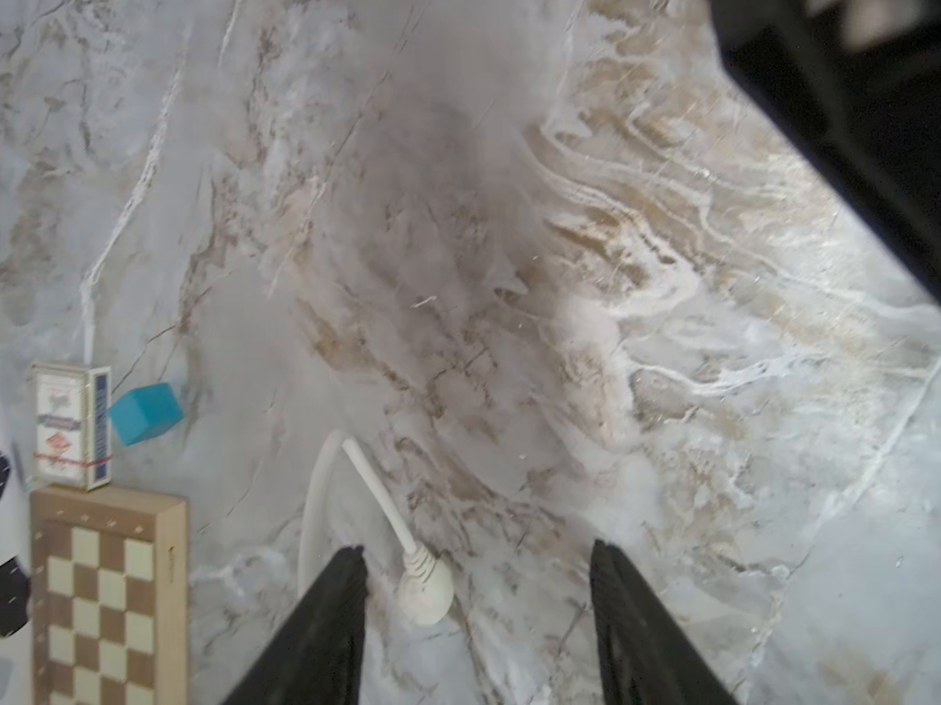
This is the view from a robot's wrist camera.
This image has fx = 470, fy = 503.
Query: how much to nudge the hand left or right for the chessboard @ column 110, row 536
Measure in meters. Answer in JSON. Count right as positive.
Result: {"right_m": -0.27}
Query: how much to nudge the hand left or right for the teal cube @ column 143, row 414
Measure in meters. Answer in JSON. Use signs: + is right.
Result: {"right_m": -0.24}
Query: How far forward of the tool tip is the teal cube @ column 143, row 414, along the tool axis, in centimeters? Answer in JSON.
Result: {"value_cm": 20}
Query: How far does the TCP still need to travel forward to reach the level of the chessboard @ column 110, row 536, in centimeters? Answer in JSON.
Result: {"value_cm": 17}
